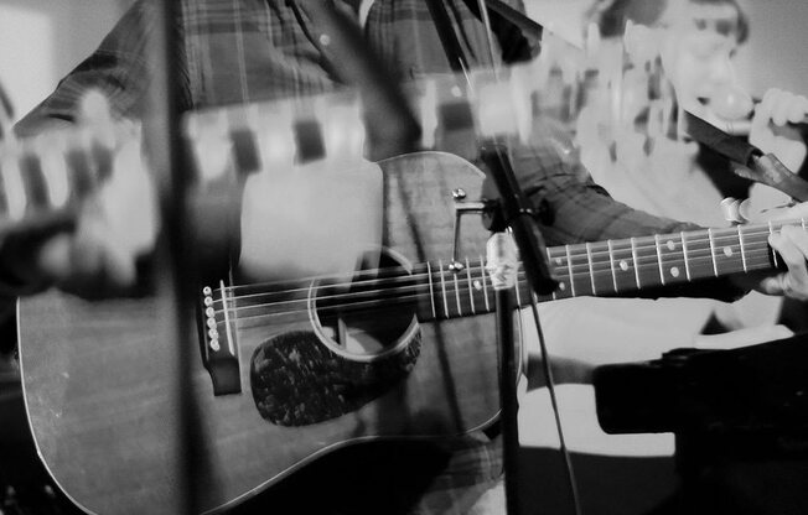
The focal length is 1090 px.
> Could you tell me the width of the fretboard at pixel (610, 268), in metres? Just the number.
0.053
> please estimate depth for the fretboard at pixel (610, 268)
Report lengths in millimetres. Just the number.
1082
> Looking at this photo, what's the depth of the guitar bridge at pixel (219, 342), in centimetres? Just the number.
99.1
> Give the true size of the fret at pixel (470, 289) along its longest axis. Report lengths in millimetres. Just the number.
54
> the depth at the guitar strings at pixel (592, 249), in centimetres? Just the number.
108.3
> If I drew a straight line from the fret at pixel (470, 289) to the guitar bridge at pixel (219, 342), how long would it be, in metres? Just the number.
0.242
